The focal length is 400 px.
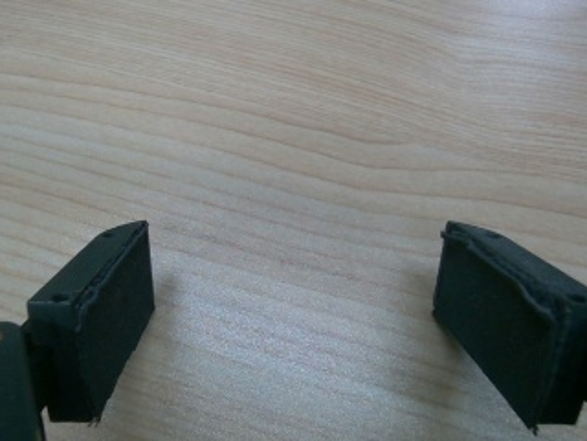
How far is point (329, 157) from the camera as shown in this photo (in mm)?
127

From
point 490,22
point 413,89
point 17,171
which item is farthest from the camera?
point 490,22

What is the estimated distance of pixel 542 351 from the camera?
2.50 inches

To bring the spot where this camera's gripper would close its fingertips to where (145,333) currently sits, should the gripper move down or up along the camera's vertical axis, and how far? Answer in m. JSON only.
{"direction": "down", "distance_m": 0.022}

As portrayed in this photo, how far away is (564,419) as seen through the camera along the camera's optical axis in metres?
0.065

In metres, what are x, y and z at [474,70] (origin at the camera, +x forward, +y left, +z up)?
(0.151, -0.065, 0.055)

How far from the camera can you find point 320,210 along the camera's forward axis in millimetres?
118

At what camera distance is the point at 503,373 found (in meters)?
0.072

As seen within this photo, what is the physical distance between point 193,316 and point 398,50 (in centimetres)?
12.3

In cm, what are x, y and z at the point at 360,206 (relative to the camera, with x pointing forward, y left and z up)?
(11.9, -1.9, 0.4)

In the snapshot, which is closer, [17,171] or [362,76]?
[17,171]

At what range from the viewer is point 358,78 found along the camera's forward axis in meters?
0.146

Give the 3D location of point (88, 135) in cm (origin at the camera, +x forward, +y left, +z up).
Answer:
(12.6, 6.8, 2.8)

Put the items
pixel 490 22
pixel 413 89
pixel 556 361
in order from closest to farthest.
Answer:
1. pixel 556 361
2. pixel 413 89
3. pixel 490 22

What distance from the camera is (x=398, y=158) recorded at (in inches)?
5.06

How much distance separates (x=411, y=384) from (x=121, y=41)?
6.01 inches

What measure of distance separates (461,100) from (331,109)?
0.150 feet

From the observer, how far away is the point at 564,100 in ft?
0.479

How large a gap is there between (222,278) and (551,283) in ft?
0.235

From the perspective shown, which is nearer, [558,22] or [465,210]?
[465,210]

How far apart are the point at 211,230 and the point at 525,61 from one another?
0.133 m

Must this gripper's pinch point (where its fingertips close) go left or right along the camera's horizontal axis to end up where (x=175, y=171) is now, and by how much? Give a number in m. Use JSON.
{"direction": "left", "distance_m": 0.036}

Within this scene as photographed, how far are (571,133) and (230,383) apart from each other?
133mm

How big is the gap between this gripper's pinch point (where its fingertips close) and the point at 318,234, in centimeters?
0.8

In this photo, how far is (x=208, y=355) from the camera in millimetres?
96

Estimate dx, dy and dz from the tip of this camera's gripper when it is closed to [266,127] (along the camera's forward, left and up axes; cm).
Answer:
(1.9, 0.8, 3.7)

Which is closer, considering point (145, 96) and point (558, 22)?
point (145, 96)
